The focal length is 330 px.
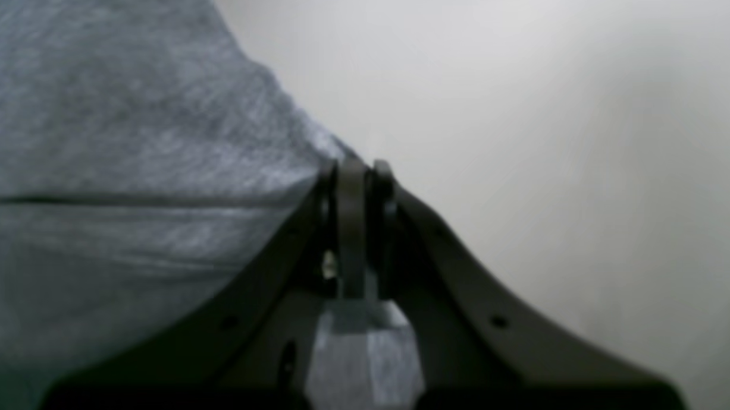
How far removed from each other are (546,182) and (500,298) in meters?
0.13

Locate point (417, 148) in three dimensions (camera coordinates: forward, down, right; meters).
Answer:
(0.153, -0.027, 0.025)

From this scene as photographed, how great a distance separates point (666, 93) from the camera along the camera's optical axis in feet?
0.56

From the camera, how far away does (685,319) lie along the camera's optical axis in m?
0.20

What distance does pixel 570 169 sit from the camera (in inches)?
6.68

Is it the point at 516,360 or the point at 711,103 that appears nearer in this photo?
the point at 516,360

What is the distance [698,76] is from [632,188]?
0.07 metres

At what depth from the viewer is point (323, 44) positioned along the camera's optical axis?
0.449 ft

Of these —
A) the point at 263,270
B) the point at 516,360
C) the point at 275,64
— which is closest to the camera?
the point at 516,360

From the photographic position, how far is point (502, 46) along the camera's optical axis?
151 mm

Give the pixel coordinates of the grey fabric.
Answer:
(164, 143)

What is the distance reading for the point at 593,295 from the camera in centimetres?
18.7

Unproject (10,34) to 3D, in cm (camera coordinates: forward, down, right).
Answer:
(11.3, -6.0, -12.5)

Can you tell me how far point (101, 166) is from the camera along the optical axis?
12.0cm

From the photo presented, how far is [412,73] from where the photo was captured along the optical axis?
0.479 feet

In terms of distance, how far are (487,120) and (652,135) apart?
3.80 inches

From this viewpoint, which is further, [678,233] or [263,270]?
[678,233]

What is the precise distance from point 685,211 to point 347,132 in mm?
201
